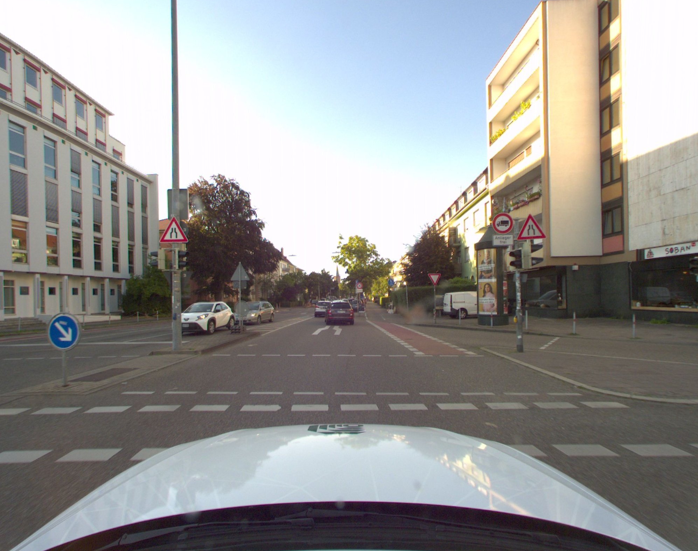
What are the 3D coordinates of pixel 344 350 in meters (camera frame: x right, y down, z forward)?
(-0.15, 2.27, 10.24)

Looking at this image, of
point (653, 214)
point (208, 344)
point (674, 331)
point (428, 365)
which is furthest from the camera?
point (653, 214)

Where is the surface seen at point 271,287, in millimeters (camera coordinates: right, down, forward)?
(-16062, 2535, 69048)

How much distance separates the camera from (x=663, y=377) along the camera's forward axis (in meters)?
6.64

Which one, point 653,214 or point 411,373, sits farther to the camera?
point 653,214

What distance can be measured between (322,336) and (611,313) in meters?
16.3

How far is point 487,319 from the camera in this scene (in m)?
18.2

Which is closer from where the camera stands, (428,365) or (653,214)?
(428,365)

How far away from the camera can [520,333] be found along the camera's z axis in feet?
51.4

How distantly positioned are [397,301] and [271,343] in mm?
24208

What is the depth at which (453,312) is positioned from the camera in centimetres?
2303

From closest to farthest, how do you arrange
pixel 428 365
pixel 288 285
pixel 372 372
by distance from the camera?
pixel 372 372, pixel 428 365, pixel 288 285

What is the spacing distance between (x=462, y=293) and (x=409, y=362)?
16.2 m

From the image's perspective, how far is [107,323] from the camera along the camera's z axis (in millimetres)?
28315

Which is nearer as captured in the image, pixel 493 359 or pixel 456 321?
pixel 493 359

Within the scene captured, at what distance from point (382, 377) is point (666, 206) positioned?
1757cm

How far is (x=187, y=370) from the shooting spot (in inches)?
281

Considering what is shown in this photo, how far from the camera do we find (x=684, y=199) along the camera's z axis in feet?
51.2

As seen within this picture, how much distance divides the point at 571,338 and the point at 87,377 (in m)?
15.7

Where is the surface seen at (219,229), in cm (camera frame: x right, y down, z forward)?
(-1507, -522, 3883)

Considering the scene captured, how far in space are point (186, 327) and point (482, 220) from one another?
2602 centimetres

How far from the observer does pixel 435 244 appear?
37.3 metres

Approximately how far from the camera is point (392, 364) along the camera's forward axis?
7983 millimetres
